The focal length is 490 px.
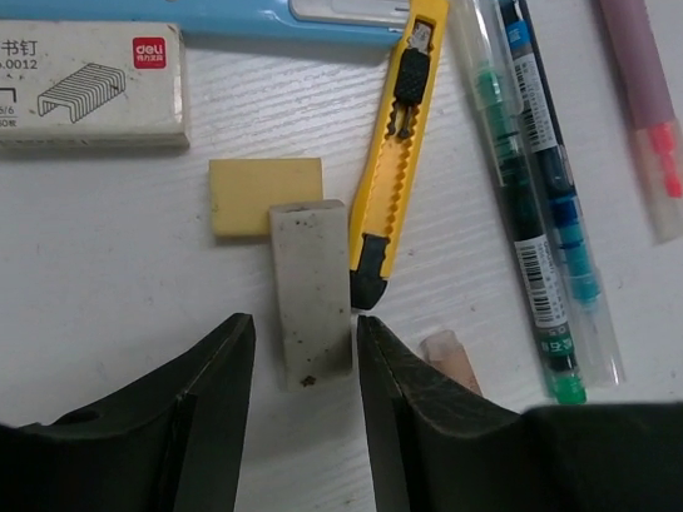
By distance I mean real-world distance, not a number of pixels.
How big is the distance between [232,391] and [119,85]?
0.086 meters

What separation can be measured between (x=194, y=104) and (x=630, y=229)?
15.1cm

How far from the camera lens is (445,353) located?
15.5cm

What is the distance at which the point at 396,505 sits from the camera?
7.4cm

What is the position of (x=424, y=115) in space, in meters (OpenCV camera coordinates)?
(0.026, -0.044, 0.155)

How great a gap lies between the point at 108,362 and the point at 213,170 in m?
0.066

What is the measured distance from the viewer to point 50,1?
0.132 meters

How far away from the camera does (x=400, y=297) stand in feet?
0.522

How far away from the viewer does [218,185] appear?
5.42 inches

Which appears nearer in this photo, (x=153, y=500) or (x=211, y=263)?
(x=153, y=500)

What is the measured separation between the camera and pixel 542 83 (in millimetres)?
157

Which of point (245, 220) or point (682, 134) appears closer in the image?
point (245, 220)

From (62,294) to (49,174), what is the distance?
3.6 centimetres

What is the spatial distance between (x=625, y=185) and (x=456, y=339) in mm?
81

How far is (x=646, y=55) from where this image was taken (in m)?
0.162

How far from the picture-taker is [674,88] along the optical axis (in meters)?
0.173

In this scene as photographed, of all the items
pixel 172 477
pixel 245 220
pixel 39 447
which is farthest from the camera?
pixel 245 220

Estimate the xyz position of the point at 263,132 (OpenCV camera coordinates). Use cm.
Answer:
(-2.4, -3.8, 15.1)

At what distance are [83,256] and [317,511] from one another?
0.109 meters

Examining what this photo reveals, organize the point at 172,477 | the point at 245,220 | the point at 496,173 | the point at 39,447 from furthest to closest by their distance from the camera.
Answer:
the point at 496,173
the point at 245,220
the point at 172,477
the point at 39,447

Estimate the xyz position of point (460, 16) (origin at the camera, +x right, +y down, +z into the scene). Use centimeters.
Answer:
(3.7, -7.4, 15.4)

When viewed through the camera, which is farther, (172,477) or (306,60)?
(306,60)

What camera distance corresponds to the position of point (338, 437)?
157 millimetres
